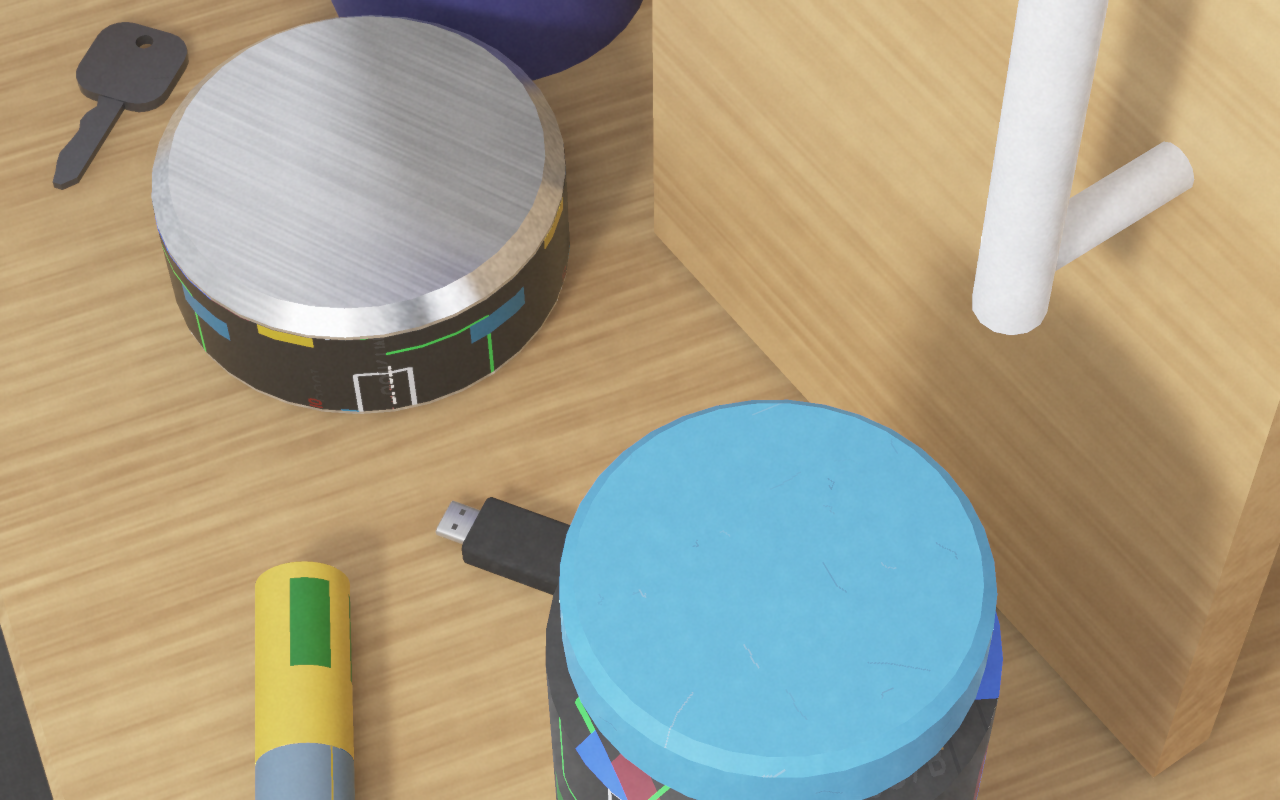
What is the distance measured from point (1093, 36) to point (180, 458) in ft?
0.875

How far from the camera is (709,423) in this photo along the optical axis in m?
0.379

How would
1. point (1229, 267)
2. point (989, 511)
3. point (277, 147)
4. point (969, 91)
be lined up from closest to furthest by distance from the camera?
point (1229, 267) < point (969, 91) < point (989, 511) < point (277, 147)

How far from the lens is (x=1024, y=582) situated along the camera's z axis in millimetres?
505

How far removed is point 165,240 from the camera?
1.768ft

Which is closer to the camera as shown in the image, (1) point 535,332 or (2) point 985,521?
(2) point 985,521

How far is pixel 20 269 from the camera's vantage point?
22.61 inches

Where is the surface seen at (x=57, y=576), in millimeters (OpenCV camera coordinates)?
(-116, 35, 531)

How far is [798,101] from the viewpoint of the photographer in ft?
1.585

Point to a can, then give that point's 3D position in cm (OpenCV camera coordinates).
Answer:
(363,213), at (-5.6, -3.8, 53.7)

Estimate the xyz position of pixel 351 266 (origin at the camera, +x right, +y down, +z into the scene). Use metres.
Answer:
(-0.057, -0.026, 0.530)

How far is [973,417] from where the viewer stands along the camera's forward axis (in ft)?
1.601

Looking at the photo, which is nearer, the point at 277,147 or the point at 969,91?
the point at 969,91

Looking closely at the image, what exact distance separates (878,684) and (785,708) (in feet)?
0.042

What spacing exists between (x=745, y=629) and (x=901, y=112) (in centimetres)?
12.5

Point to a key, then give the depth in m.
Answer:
(119, 88), 0.599 m

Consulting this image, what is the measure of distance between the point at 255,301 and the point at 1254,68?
23.2 centimetres

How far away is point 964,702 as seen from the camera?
0.360m

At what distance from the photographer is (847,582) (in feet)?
1.195
